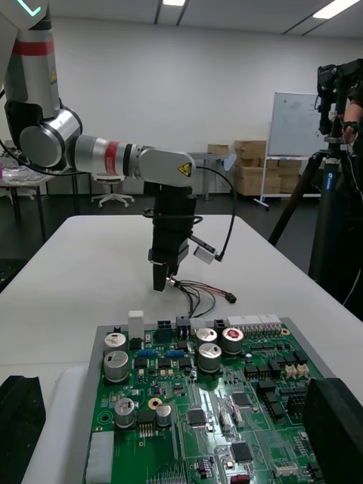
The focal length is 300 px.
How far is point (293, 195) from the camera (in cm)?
123.4
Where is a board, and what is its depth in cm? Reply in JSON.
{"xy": [179, 452], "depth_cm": 17.2}
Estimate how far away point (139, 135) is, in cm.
498.6
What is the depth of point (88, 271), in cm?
73.1
